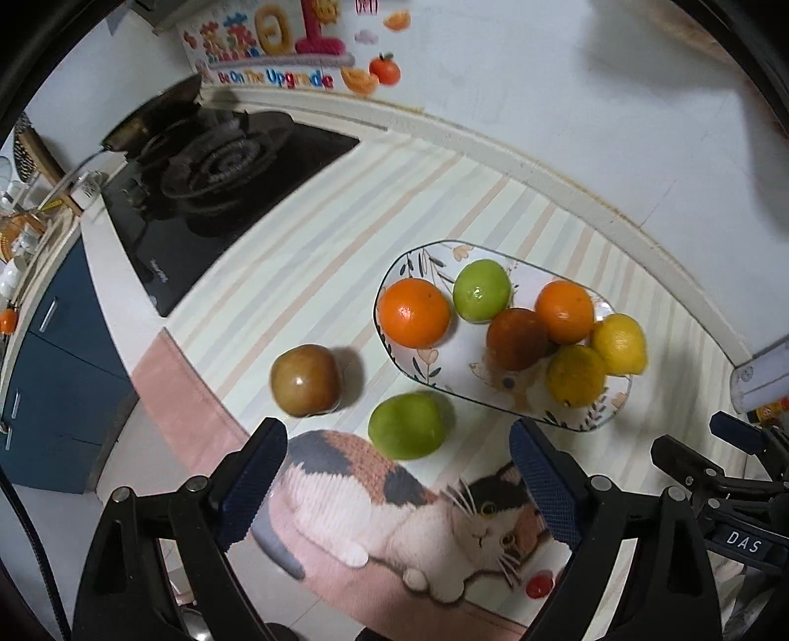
Turned a quarter turn counterclockwise, would the green fruit at <407, 426> sit above the black cooktop at <217, 170> in the picture? yes
If a flashlight at the black cooktop at <217, 170> were aimed straight at the green fruit at <407, 426>, which way across the photo would its beam point, left or right? right
If the gripper always grabs whichever remaining object is closest to the camera, would it grab the black cooktop at <217, 170> earlier than the green fruit at <407, 426>? no
